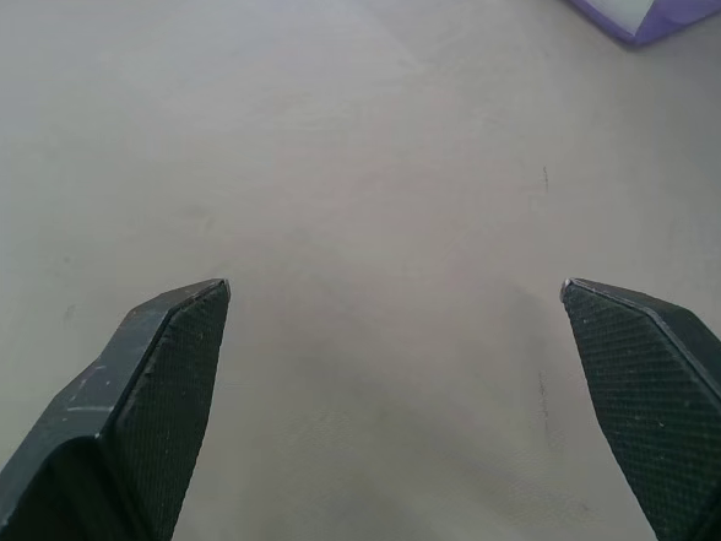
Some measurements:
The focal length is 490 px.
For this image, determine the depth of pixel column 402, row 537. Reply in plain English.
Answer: The depth of pixel column 402, row 537 is 9.8 centimeters.
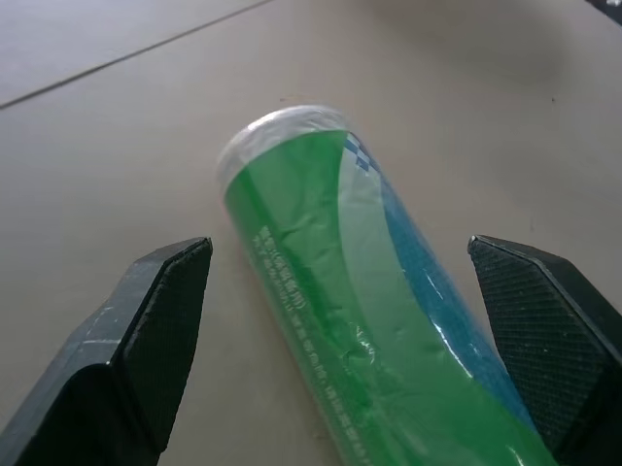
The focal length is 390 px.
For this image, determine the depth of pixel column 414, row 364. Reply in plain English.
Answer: The depth of pixel column 414, row 364 is 10.7 centimeters.
